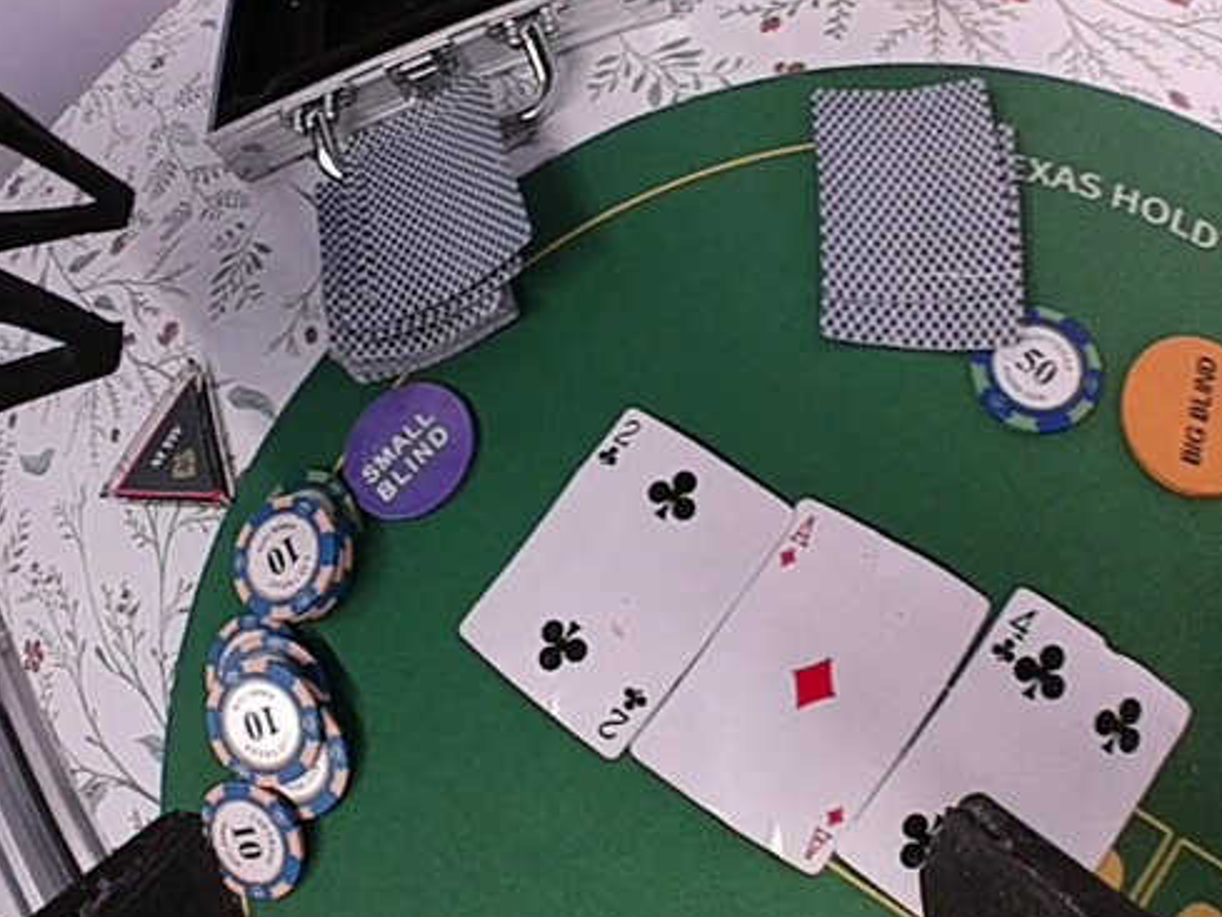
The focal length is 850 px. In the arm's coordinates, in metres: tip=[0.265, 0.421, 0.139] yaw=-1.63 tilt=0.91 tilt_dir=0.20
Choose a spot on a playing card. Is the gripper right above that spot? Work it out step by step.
Playing card: pixel (655, 533)
Spot straight below the gripper: (729, 819)
Error right in the picture ~ -0.016 m
Error up in the picture ~ 0.079 m
Picture right, in the arm's axes = (cos(yaw), sin(yaw)) = (cos(-1.63), sin(-1.63)) = (-0.059, -0.998)
Picture up, in the arm's axes = (-sin(yaw), cos(yaw)) = (0.998, -0.059)
Move = error right * picture right + error up * picture up = -0.016 * (-0.059, -0.998) + 0.079 * (0.998, -0.059) = (0.080, 0.011) m
Goal = tip + move = (0.265, 0.421) + (0.080, 0.011) = (0.345, 0.432) m
Distance to move = sqrt(0.080**2 + 0.011**2) = 0.081 m
Lined up (within 0.02 m)? 0.081 >= 0.02, so no
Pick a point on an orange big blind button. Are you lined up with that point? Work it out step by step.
Orange big blind button: pixel (1195, 408)
Spot straight below the gripper: (729, 819)
Error right in the picture ~ 0.147 m
Error up in the picture ~ 0.092 m
Picture right, in the arm's axes = (cos(yaw), sin(yaw)) = (cos(-1.63), sin(-1.63)) = (-0.059, -0.998)
Picture up, in the arm's axes = (-sin(yaw), cos(yaw)) = (0.998, -0.059)
Move = error right * picture right + error up * picture up = 0.147 * (-0.059, -0.998) + 0.092 * (0.998, -0.059) = (0.083, -0.152) m
Goal = tip + move = (0.265, 0.421) + (0.083, -0.152) = (0.348, 0.269) m
Distance to move = sqrt(0.083**2 + (-0.152)**2) = 0.173 m
Lined up (within 0.02 m)? 0.173 >= 0.02, so no
